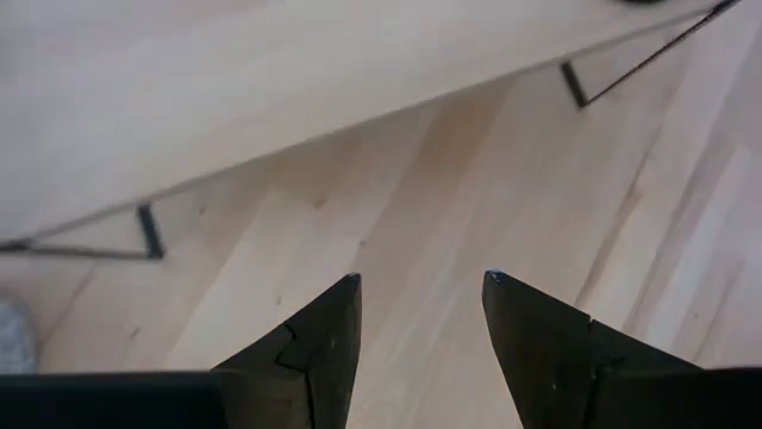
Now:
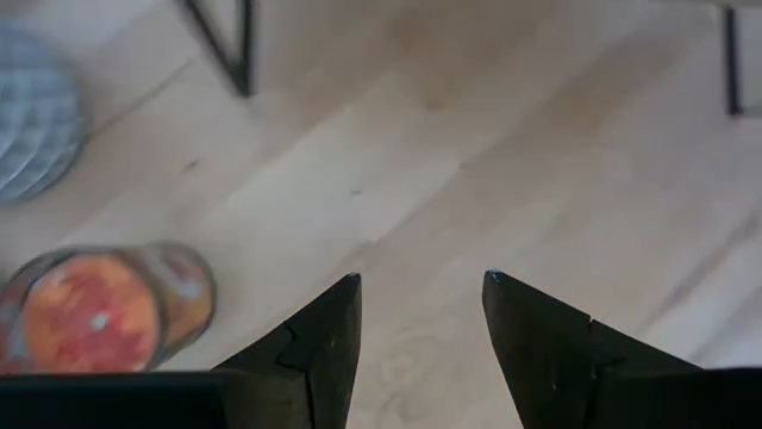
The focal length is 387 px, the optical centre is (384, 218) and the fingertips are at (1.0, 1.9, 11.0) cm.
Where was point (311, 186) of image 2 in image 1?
[240, 308]
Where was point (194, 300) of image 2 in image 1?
out of view
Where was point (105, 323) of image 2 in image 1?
out of view
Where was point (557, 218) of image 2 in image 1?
[462, 252]
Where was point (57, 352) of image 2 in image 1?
out of view
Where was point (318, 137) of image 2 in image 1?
[232, 265]
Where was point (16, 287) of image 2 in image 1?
out of view
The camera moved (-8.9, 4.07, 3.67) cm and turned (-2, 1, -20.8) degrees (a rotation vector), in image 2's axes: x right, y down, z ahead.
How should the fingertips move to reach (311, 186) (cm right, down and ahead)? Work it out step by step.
In image 1: (240, 308)
Lens distortion: small
With the camera's turn undone = (240, 308) rotated by (2, -1, 20.8) degrees = (213, 237)
Disparity in x = 213 − 311 = -98 px
Pixels from centre = 213 − 384 = -171 px
Depth = (focal length × move right − pixels from centre × move ahead) / disparity = (387 × (-8.9) − (-171) × 3.67) / (-98) = (-3444.3 − (-627.57)) / (-98) = -2816.73 / (-98) = 28.7 cm
Right of the camera = (x − centre x) × depth / focal length = (311 − 384) × 28.7 / 387 = -5.4 cm
Down from the camera = (y − centre y) × depth / focal length = (186 − 218) × 28.7 / 387 = -2.4 cm
Offset = (right, down, depth) − fingertips = (-5.4, -2.4, 28.7) − (1.0, 1.9, 11.0) = (-6.4, -4.3, 17.7) cm
Between the fingers? no
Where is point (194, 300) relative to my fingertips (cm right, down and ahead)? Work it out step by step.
In image 1: out of view, so can't triangulate
Depth ≈ 23.0 cm
Right of the camera = (x − centre x) × depth / focal length = (194 − 384) × 23.0 / 387 = -11.3 cm
Down from the camera = (y − centre y) × depth / focal length = (300 − 218) × 23.0 / 387 = 4.9 cm
Offset = (right, down, depth) − fingertips = (-11.3, 4.9, 23.0) − (1.0, 1.9, 11.0) = (-12.3, 3.0, 12.0) cm
Between the fingers? no
